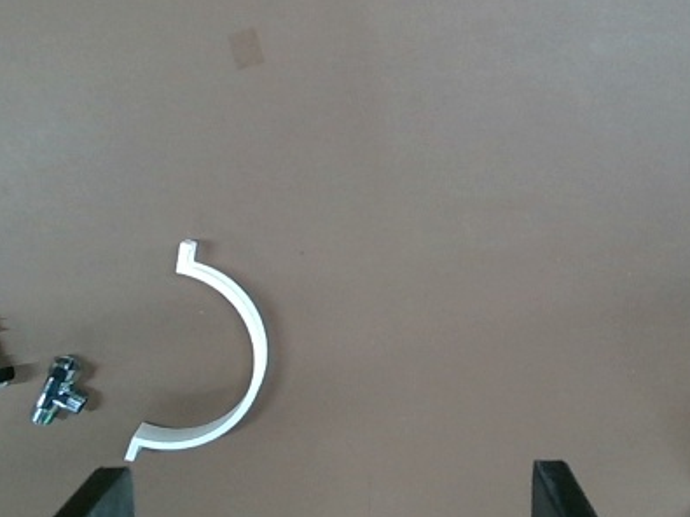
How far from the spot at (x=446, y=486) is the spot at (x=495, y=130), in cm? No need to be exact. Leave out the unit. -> 31
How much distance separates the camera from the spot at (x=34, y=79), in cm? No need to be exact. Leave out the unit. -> 56
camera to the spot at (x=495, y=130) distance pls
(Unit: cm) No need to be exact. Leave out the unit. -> 55
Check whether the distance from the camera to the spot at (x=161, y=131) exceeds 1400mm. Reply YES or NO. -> NO
